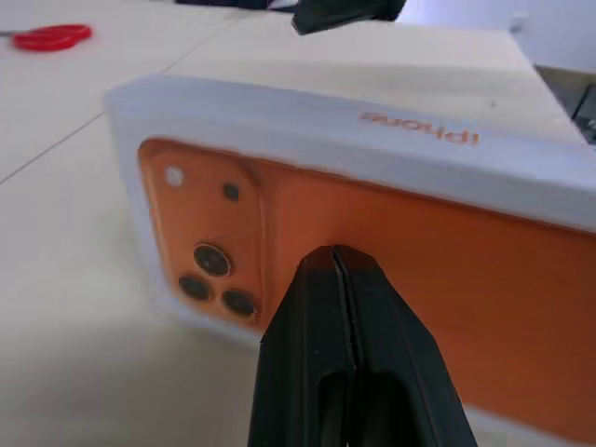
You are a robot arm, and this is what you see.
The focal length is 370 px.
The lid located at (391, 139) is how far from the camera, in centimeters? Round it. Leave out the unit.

9

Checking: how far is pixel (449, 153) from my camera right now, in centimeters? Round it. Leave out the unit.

8

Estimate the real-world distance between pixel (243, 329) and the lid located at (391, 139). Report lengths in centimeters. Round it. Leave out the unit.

9

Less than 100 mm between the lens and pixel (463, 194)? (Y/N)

Y.

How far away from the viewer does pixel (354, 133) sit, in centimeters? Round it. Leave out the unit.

9

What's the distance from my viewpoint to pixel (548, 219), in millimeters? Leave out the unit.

79

